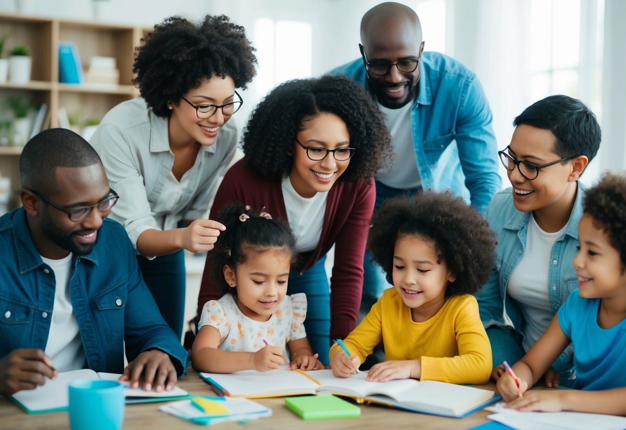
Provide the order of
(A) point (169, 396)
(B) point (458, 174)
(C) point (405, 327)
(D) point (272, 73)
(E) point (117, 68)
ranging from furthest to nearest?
(D) point (272, 73)
(E) point (117, 68)
(B) point (458, 174)
(C) point (405, 327)
(A) point (169, 396)

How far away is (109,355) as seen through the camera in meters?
1.72

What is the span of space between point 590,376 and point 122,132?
1475 millimetres

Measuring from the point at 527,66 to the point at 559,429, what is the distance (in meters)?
3.52

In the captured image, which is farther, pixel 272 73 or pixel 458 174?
pixel 272 73

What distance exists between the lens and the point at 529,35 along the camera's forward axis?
4.37 metres

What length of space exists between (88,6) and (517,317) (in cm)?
486

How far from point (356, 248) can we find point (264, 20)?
15.5ft

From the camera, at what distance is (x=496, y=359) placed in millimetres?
1800

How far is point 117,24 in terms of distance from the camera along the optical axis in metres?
5.23

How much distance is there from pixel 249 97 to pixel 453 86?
162 inches

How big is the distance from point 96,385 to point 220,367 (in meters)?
0.51

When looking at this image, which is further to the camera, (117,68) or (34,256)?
(117,68)

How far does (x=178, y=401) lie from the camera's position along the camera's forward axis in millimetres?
1362

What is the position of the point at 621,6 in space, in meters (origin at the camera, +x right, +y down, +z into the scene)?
(1.61, -1.09, 3.65)

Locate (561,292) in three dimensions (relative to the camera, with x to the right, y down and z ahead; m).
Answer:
(0.66, 0.21, 1.88)

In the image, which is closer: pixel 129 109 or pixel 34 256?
pixel 34 256

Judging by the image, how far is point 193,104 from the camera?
2.07 meters

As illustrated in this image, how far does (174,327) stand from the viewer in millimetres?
2457

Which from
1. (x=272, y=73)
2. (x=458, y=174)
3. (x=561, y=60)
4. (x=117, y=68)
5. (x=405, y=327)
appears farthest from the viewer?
(x=272, y=73)

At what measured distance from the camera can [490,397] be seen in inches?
58.3

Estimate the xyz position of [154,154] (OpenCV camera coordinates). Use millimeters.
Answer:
(-497, -191, 2204)

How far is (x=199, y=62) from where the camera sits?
2076 mm
